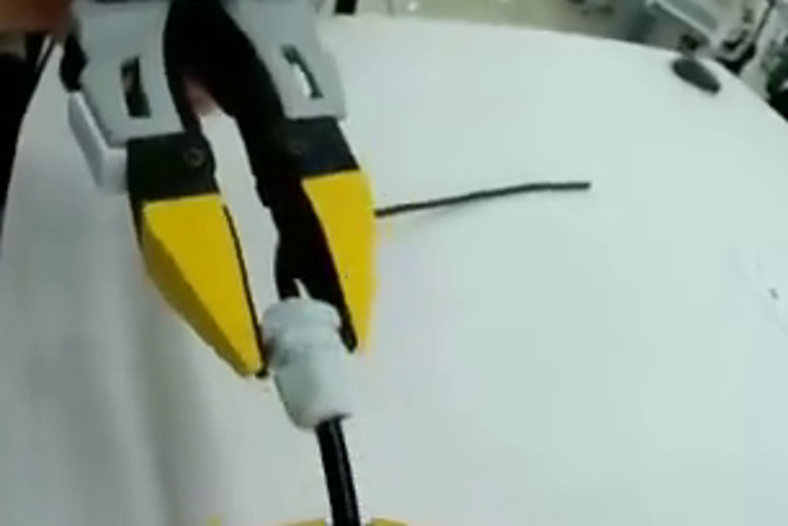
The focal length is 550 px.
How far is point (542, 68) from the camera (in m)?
0.616
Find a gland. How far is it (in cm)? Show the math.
Location: (312, 351)
Endpoints: (289, 297), (324, 421)
Size in the image = √((324 - 289)² + (421 - 297)²) = 129 px
True size ≈ 3.2 cm
Depth = focal length × true size / size in the image = 550 × 3.2 / 129 = 13.6 cm
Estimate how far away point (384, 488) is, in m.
0.239
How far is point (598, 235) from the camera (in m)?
0.395
